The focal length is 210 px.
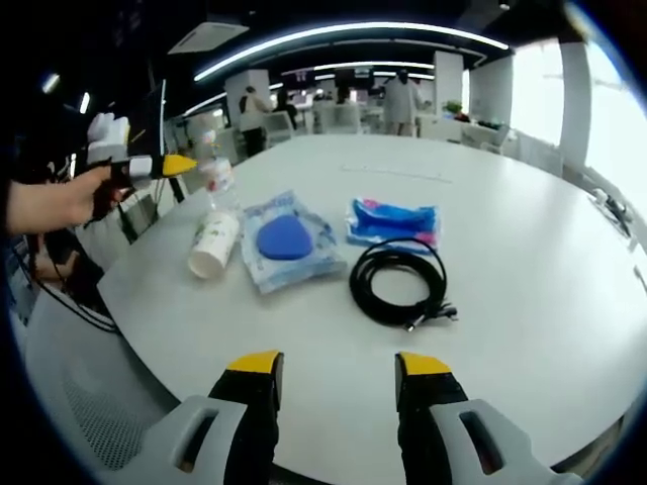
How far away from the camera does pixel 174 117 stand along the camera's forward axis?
3.283m

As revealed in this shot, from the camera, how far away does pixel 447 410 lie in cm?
4.8

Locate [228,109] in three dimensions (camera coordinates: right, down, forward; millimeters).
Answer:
(-2449, -3309, 3710)

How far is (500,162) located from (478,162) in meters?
0.193

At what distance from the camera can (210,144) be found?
303 millimetres

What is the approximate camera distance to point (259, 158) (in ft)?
2.478

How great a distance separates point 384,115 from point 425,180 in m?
2.530

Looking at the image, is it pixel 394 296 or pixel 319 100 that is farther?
pixel 319 100

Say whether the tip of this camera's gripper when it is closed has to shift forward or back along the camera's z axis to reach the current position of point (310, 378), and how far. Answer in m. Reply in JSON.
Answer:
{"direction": "forward", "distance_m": 0.031}

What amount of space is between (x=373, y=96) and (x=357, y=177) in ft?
9.820

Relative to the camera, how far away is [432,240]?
27.3 centimetres

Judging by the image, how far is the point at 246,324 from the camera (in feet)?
0.671

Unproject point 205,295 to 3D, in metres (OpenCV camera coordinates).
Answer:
(-0.168, 0.057, 0.239)

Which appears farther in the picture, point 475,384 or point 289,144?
point 289,144

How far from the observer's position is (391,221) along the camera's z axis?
297 mm

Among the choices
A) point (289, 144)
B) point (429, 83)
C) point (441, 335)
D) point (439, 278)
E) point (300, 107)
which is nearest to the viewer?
point (441, 335)

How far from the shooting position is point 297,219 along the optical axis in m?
0.335

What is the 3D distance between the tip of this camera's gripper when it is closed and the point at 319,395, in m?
0.070

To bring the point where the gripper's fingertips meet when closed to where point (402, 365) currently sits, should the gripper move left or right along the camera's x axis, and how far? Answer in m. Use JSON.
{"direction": "right", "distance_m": 0.020}

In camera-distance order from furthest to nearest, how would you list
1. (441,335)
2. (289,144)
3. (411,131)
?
(411,131)
(289,144)
(441,335)

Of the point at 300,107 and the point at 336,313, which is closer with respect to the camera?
the point at 336,313

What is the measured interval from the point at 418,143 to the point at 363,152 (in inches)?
11.91

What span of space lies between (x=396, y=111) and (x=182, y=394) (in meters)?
2.935

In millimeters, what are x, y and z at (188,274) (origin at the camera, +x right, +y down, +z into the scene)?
(-224, 35, 272)

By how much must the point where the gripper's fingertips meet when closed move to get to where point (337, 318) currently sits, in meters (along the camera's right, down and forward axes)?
(-0.008, 0.012, 0.078)

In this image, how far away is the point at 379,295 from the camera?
223mm

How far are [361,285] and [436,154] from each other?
678 mm
